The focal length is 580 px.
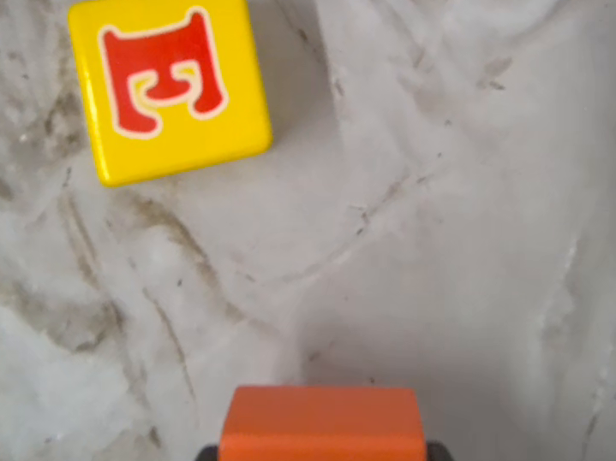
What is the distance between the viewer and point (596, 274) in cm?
12.3

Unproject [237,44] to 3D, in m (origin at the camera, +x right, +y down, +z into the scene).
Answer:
(-0.012, -0.029, 0.093)

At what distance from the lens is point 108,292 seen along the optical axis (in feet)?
0.374

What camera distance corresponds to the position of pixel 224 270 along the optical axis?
0.380ft

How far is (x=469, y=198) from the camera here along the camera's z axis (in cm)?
11.9

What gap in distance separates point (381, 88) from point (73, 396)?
0.082 meters

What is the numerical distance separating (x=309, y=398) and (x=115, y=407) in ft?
0.145

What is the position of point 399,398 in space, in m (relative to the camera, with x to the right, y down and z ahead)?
(0.014, 0.024, 0.093)

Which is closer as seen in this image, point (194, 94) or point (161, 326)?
point (194, 94)

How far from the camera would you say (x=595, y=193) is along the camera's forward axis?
121 millimetres

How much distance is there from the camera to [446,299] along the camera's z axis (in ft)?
0.395

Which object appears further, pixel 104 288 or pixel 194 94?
pixel 104 288

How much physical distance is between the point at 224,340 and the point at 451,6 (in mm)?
78

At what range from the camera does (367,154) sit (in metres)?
0.116

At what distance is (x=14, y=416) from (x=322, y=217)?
6.7 centimetres

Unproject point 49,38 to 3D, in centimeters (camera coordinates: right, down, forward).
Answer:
(-5.0, -3.5, 10.9)

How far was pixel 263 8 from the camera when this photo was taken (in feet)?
0.367

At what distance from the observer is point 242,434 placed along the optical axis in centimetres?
8.6

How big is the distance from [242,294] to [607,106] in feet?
0.280
